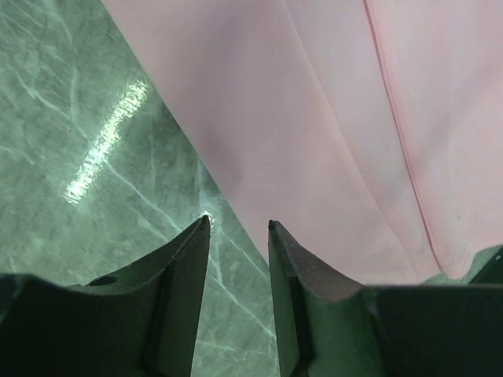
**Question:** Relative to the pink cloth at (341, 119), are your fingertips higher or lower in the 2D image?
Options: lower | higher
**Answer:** lower

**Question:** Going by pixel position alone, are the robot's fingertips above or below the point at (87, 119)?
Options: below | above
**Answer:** below

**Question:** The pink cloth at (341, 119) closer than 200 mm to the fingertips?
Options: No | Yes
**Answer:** Yes

